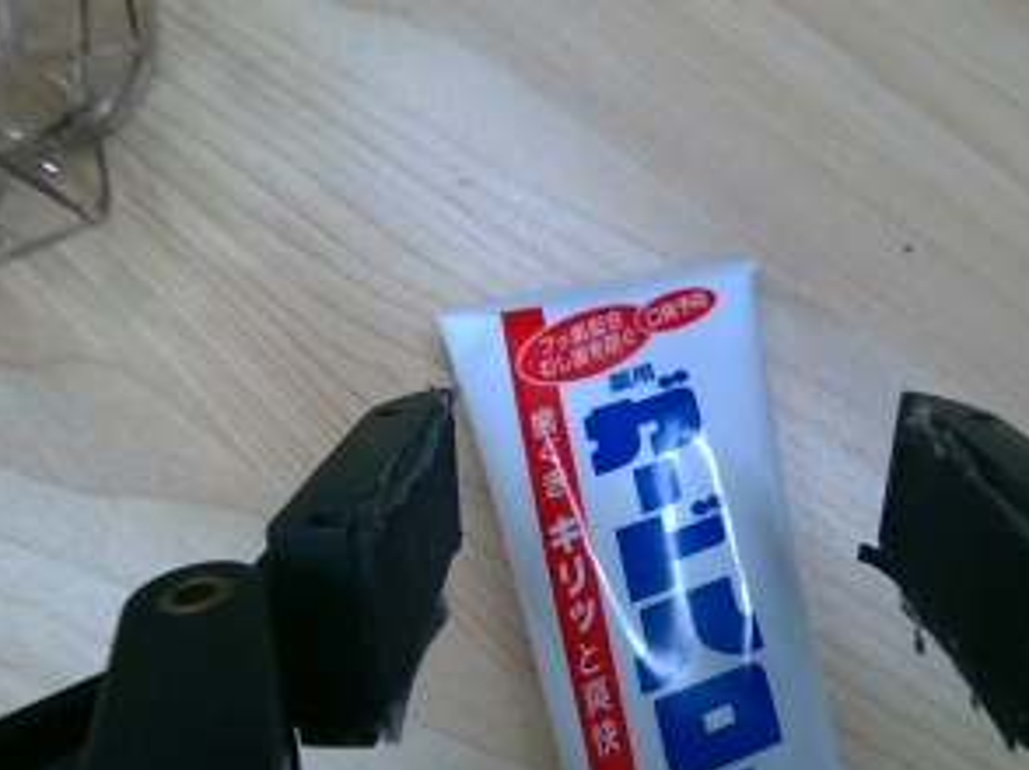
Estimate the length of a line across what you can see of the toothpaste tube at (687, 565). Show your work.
Actual span: about 4.6 cm
Edges: (518, 594), (794, 547)
Span in pixels = sqrt((794 - 518)^2 + (594 - 547)^2) = 280 px
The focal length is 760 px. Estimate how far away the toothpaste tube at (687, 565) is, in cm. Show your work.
Distance from the camera = focal length * actual span / span in pixels = 760 * 4.6 / 280 = 12.5 cm
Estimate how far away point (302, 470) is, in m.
0.144
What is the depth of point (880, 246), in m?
0.164
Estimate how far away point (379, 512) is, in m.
0.073
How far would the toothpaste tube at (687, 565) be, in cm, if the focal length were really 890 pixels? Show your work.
Distance from the camera = focal length * actual span / span in pixels = 890 * 4.6 / 280 = 14.6 cm
